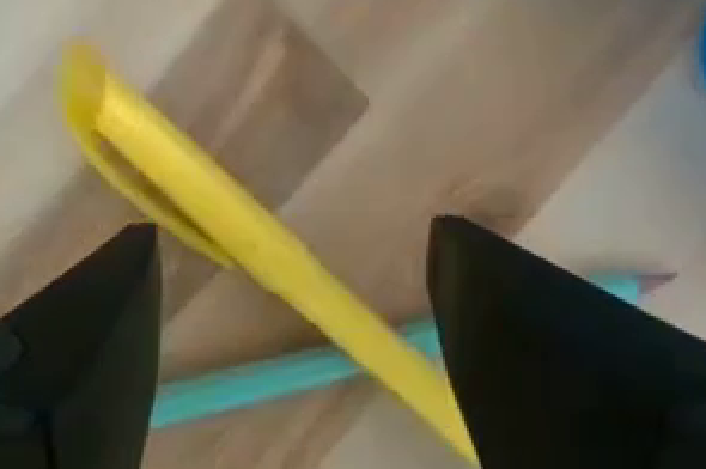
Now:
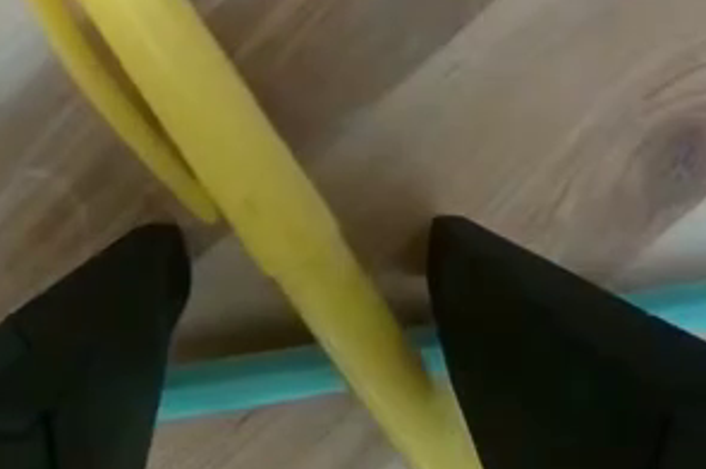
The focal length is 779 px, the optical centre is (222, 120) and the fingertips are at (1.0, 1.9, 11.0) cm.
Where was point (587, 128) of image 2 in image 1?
[411, 216]
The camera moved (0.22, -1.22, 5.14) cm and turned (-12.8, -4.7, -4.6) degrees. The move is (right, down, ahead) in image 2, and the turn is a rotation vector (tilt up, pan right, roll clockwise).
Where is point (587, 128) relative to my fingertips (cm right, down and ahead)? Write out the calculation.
In image 1: (411, 216)
Lens distortion: small
Without the rotation = (411, 216) rotated by (12.8, 4.7, 4.6) degrees = (478, 59)
Parallax in x = 478 - 587 = -109 px
Pixels from centre = 478 - 222 = 256 px
Depth = (focal length * move right - pixels from centre * move ahead) / parallax = (779 * 0.22 - 256 * 5.14) / (-109) = (171.38 - 1315.84) / (-109) = -1144.46 / (-109) = 10.5 cm
Right of the camera = (x - centre x) * depth / focal length = (587 - 222) * 10.5 / 779 = 4.9 cm
Down from the camera = (y - centre y) * depth / focal length = (128 - 120) * 10.5 / 779 = 0.1 cm
From the fingertips = (right, down, depth) - fingertips = (4.9, 0.1, 10.5) - (1.0, 1.9, 11.0) = (3.9, -1.8, -0.5) cm
Would closing now pinch that exact spot? maybe
